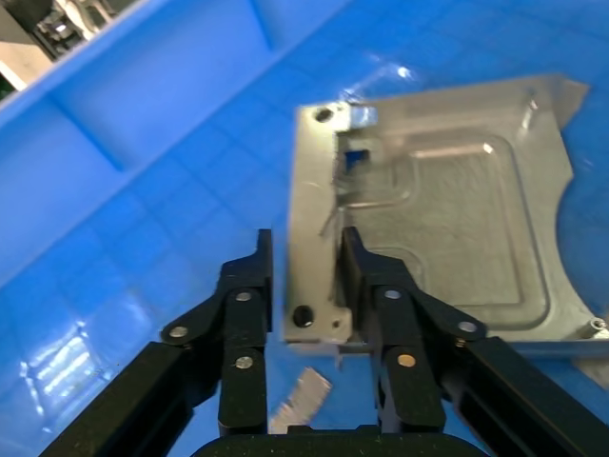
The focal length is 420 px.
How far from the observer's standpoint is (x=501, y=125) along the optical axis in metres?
0.217

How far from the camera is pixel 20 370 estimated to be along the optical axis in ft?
0.735

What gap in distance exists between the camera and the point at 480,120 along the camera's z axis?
217 mm

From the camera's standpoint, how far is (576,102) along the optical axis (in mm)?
214

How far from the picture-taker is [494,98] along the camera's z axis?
0.704ft

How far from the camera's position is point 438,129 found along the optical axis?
218 mm

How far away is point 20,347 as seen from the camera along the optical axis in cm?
23.3
